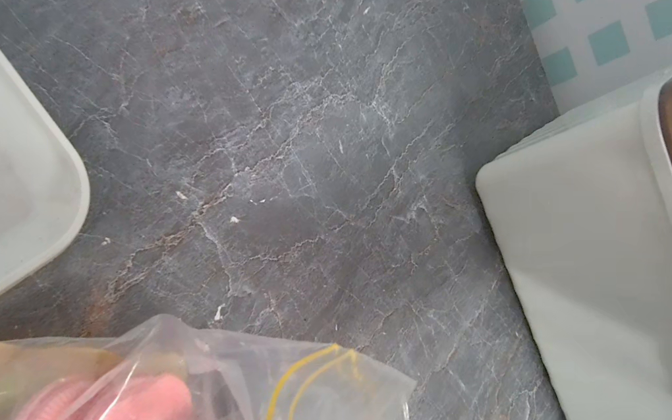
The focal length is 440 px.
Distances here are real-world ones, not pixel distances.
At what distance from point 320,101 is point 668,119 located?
0.613 feet

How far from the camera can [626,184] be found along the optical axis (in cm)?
25.4

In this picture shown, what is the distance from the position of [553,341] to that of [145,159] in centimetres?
30.8

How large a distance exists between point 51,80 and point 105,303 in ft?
0.32

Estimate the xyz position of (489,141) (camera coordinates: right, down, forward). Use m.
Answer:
(0.126, -0.052, 0.371)

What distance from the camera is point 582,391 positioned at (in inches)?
13.07

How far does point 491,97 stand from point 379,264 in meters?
0.19

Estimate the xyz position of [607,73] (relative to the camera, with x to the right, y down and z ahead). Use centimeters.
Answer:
(26.1, -12.2, 44.2)

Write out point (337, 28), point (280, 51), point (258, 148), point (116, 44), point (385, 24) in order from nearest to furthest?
point (116, 44) < point (258, 148) < point (280, 51) < point (337, 28) < point (385, 24)

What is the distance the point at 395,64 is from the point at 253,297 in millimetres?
189

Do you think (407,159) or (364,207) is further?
(407,159)

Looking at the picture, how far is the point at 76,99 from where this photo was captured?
0.673 feet

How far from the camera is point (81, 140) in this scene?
203 millimetres

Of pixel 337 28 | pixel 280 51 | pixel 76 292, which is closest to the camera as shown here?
pixel 76 292

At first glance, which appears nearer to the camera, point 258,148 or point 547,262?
point 258,148

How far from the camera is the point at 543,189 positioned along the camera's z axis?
29.9 centimetres

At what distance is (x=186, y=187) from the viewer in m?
0.23

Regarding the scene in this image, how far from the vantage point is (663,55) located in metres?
0.41

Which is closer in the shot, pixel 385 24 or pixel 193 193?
pixel 193 193

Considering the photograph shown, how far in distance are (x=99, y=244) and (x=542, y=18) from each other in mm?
463

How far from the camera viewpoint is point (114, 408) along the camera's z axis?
0.533 ft

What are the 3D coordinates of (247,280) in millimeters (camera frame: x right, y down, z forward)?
(-48, 36, 235)

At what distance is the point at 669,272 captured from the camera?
249 mm
